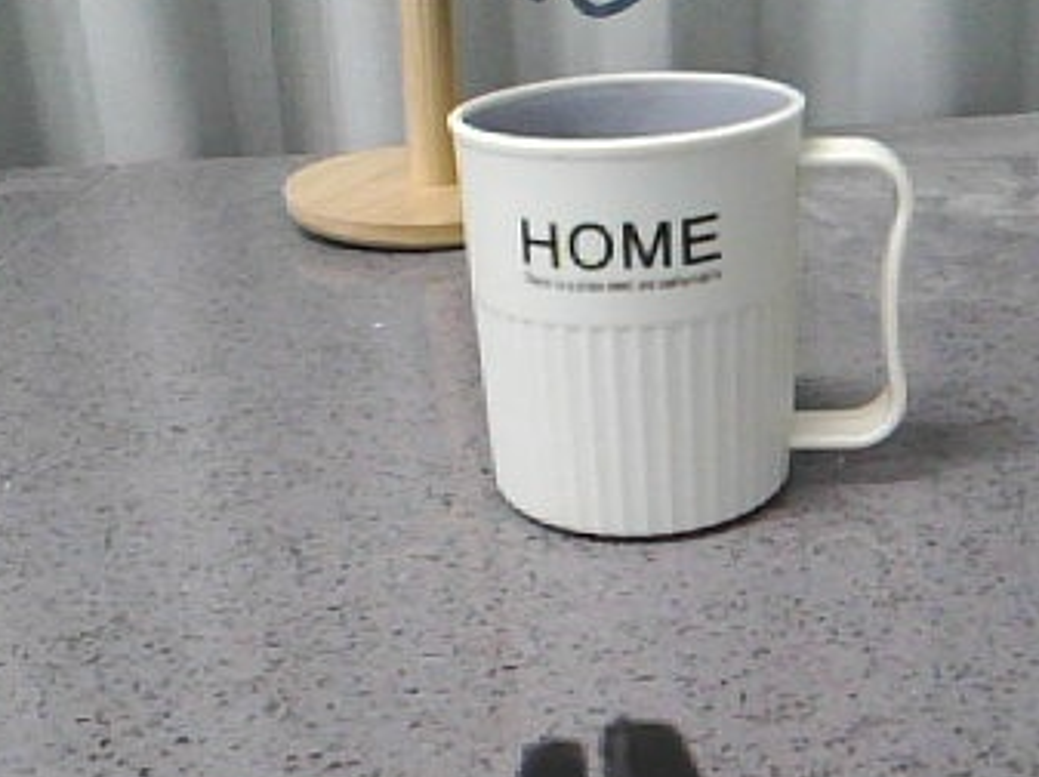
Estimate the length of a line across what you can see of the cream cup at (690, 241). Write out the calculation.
Actual span ≈ 11.9 cm
Opposite edges: (672, 73), (721, 526)
Apparent span = √((721 − 672)² + (526 − 73)²) = 456 px
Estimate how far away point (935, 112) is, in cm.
80.0
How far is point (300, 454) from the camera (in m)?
0.419
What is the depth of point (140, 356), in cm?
49.9
